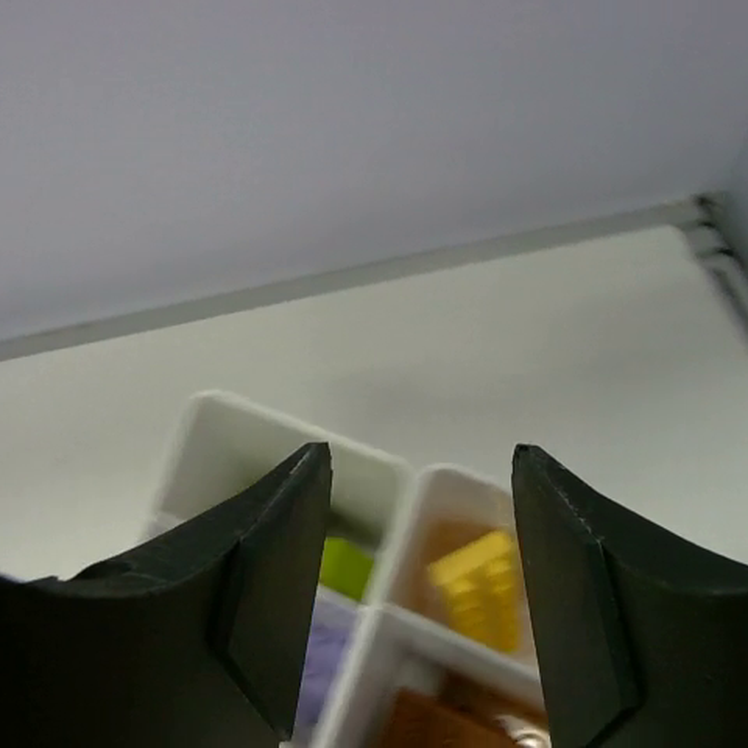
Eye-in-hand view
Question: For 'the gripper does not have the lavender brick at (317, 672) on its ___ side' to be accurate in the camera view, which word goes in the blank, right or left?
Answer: Right.

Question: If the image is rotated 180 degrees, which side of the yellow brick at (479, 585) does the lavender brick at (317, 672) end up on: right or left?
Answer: Right.

